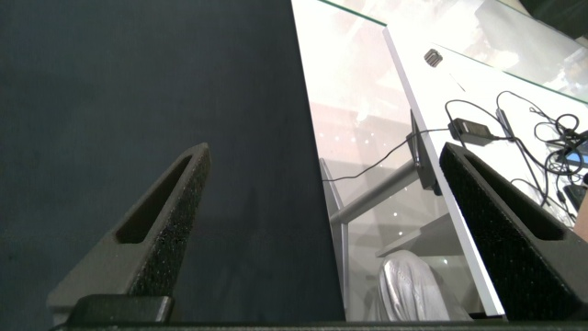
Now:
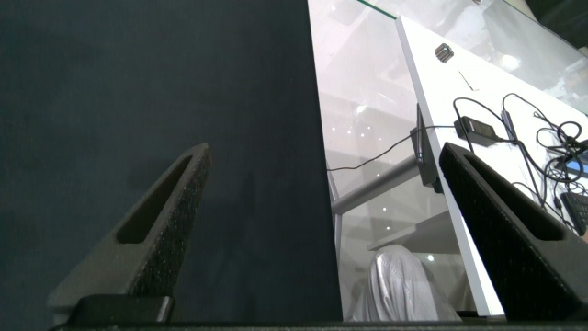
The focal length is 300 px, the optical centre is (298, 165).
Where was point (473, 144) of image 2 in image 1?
[468, 145]
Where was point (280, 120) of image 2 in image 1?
[274, 138]
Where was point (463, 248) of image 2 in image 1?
[466, 249]
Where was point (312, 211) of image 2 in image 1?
[310, 223]
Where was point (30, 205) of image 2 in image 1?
[42, 236]
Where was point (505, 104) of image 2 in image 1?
[499, 102]
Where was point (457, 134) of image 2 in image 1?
[451, 136]
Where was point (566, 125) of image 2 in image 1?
[563, 118]
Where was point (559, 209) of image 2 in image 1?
[563, 202]
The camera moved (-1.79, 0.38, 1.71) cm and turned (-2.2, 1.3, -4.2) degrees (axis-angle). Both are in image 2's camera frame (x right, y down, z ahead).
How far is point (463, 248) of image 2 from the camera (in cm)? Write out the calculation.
Same point in image 1: (466, 249)
Lens distortion: small
Corrected for the turn = (466, 249) rotated by (2.2, -1.3, 4.2) degrees = (449, 247)
Disparity in x = 449 - 463 = -14 px
Pixels from centre = 449 - 298 = 151 px
Depth = (focal length · move right - pixels from centre · move ahead) / disparity = (300 · (-1.79) - 151 · 1.71) / (-14) = (-537 - 258.21) / (-14) = -795.21 / (-14) = 56.8 cm
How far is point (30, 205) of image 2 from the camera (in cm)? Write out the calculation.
Same point in image 1: (42, 236)
Lens distortion: small
Corrected for the turn = (42, 236) rotated by (2.2, -1.3, 4.2) degrees = (28, 206)
Disparity in x = 28 - 30 = -2 px, too small to triangulate
Estimated depth ≈ 28.5 cm
